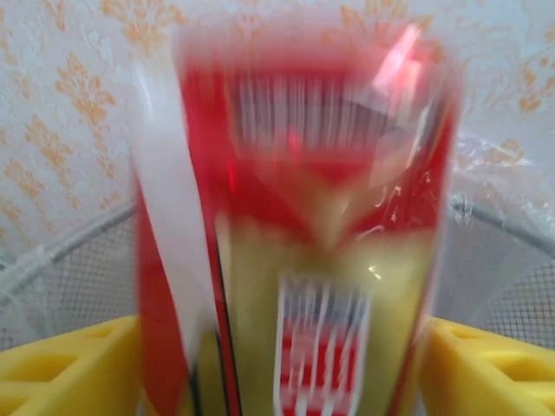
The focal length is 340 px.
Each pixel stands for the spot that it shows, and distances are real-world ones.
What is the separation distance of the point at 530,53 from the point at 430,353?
0.436 feet

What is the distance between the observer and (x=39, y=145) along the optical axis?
0.323 m

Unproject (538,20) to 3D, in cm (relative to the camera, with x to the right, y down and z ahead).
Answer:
(10.2, -7.3, 13.3)

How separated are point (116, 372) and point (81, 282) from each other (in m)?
0.084

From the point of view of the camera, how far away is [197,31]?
192mm

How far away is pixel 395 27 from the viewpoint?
153 millimetres

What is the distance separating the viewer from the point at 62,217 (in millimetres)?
390

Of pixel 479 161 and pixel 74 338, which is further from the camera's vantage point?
pixel 479 161

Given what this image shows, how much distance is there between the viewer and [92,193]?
1.099 feet

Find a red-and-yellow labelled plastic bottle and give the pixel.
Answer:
(303, 234)

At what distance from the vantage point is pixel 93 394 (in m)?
0.067

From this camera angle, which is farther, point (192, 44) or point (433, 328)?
point (192, 44)

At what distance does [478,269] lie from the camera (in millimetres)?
182

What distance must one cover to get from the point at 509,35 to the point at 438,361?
5.34 inches

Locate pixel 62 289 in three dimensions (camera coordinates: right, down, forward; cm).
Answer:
(-8.9, 3.5, 13.7)

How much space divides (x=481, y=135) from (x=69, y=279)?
19.9cm

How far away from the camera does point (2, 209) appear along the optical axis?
444 millimetres

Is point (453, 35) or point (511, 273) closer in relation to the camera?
point (453, 35)
